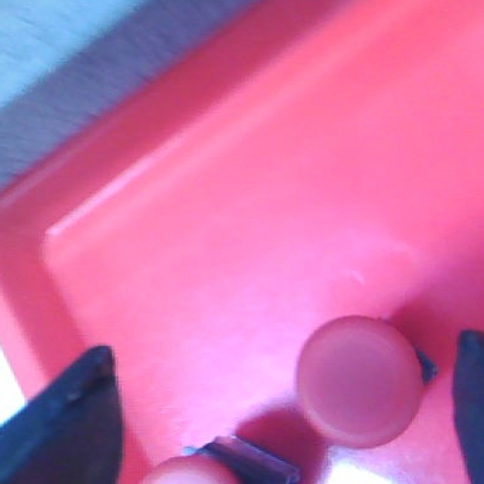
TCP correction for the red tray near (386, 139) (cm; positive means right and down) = 4.2, -0.5
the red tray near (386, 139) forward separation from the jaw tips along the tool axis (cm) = 17.2
